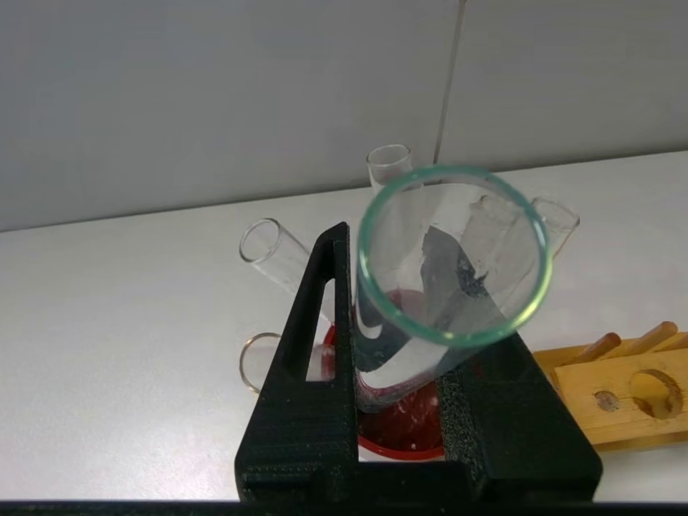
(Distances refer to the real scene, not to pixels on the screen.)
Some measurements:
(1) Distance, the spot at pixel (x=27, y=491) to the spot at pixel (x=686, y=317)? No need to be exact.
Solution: ~442 mm.
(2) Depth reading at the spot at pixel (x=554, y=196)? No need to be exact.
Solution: ~367 mm.
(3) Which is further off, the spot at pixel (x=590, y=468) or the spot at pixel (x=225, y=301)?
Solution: The spot at pixel (x=225, y=301).
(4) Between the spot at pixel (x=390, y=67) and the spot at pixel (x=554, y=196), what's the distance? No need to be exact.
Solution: ~172 mm.
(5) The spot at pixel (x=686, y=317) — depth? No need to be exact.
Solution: ~311 mm.
